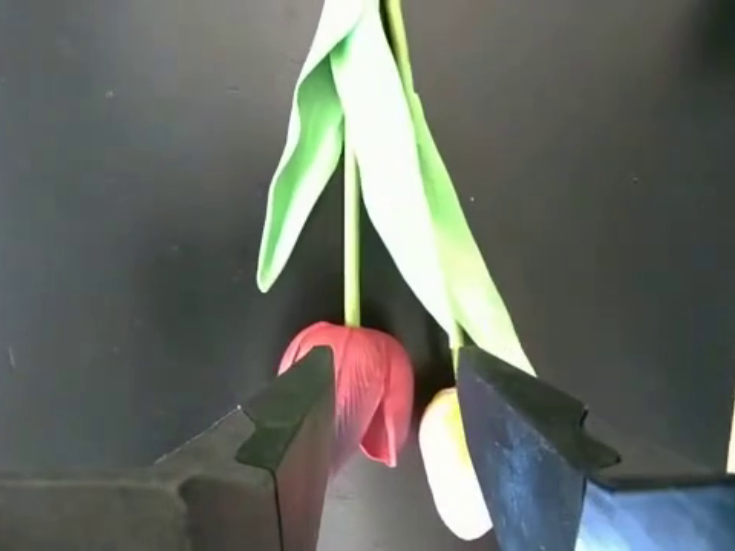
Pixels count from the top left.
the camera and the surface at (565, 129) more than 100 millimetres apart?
Yes
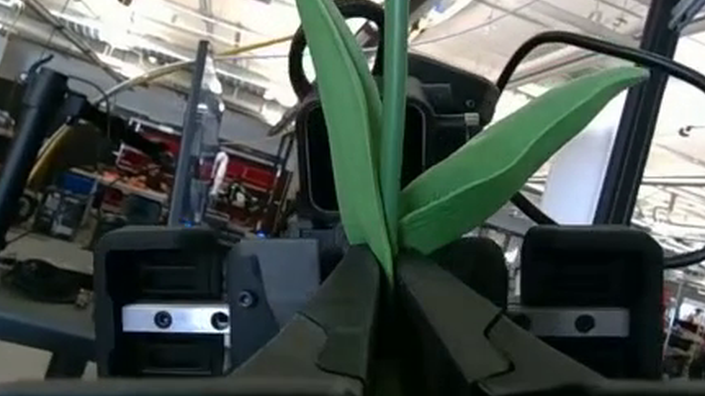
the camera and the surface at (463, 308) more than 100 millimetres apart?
No
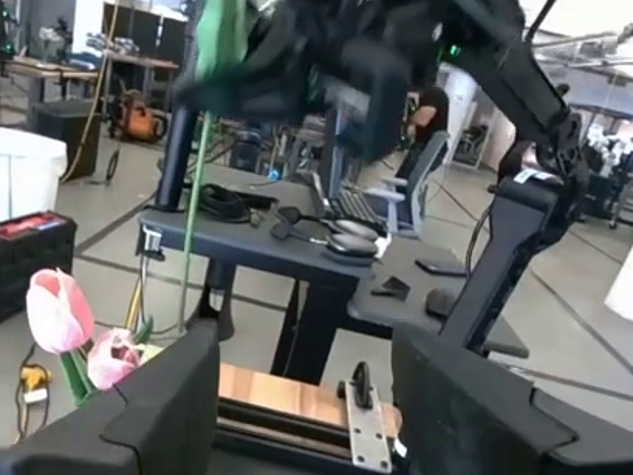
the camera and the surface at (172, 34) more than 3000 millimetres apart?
Yes
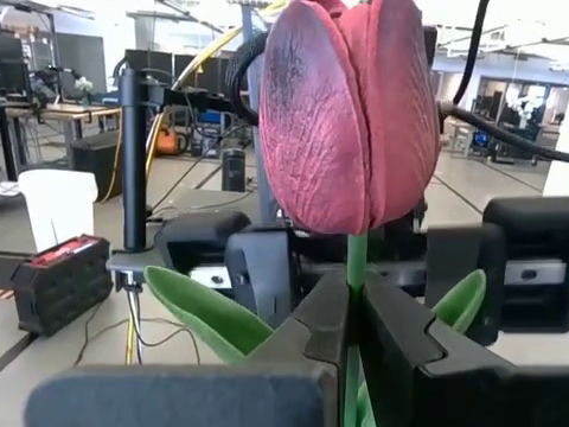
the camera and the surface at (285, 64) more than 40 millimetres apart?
Yes
